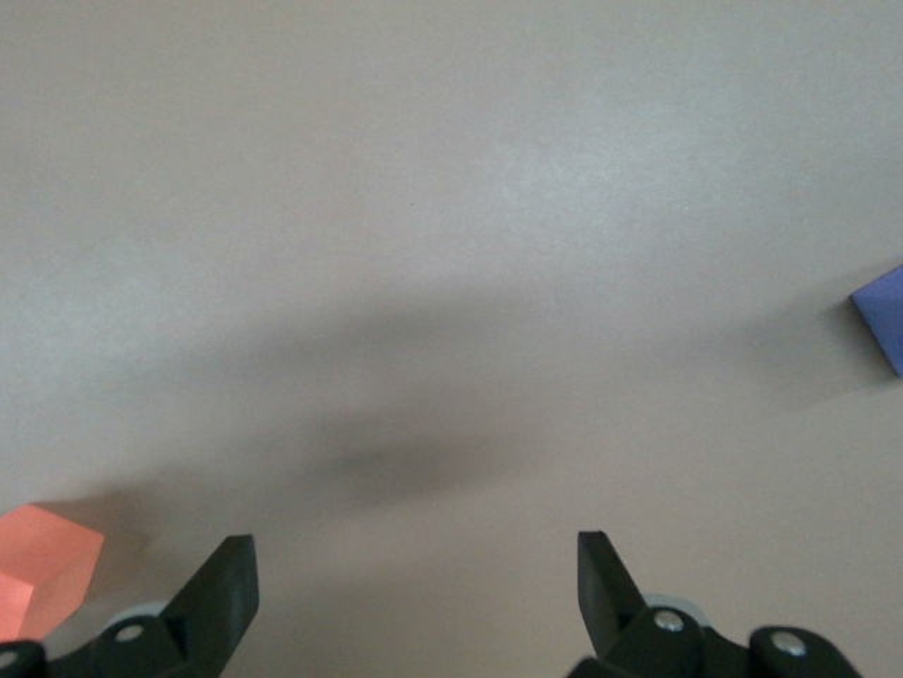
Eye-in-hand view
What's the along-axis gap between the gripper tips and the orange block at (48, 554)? Around 176 millimeters.
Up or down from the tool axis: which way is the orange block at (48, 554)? Down.
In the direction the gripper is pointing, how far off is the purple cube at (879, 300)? Around 149 millimeters.
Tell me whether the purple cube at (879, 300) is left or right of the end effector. Right.
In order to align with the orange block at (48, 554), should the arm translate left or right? Left.
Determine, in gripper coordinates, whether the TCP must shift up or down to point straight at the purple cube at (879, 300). Up.
